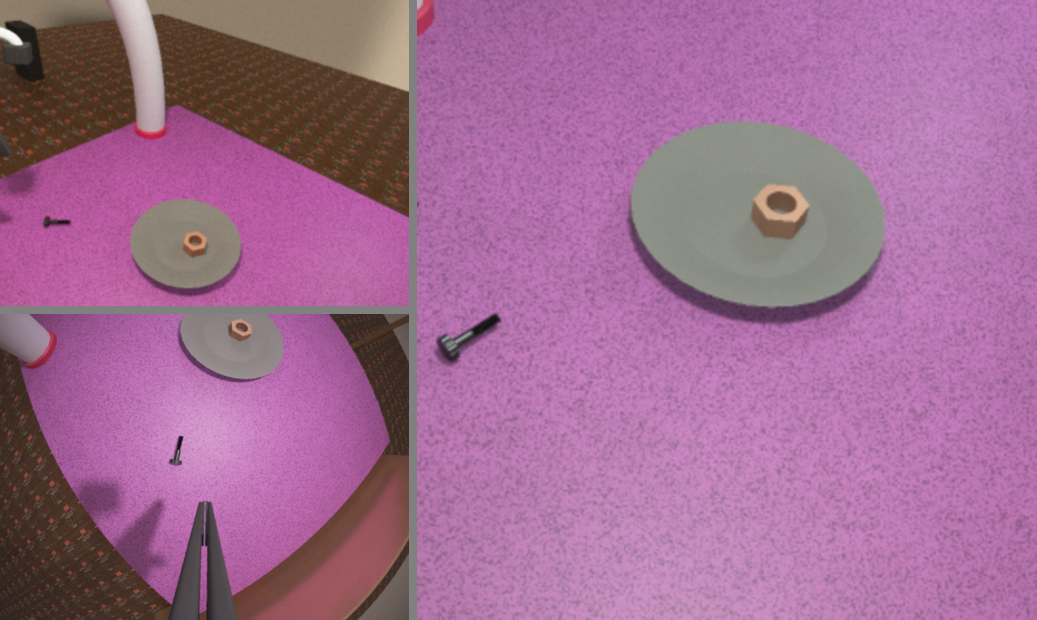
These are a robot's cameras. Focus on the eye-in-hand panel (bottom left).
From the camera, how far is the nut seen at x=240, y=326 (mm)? roughly 292 millimeters
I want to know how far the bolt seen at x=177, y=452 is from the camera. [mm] roughly 292 millimeters
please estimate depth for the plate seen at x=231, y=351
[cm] roughly 30.1 centimeters
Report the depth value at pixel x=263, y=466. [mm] roughly 329 millimeters
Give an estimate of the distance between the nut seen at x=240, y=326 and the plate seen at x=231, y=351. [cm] roughly 6.4 centimeters
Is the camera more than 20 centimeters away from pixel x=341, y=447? yep
